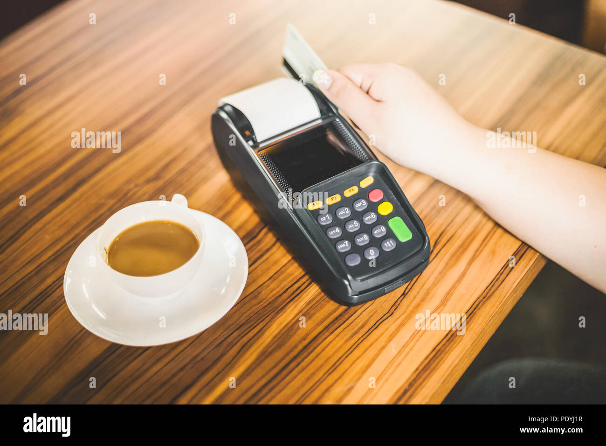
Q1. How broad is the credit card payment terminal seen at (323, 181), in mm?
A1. 87 mm.

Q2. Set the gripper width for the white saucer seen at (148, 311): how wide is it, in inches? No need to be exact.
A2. 5 in.

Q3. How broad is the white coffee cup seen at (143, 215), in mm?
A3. 72 mm.

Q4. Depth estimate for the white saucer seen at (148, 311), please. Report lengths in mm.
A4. 420 mm.

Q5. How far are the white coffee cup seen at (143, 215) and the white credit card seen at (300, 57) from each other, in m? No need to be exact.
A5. 0.19 m.

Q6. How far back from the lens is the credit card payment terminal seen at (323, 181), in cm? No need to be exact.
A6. 46 cm.

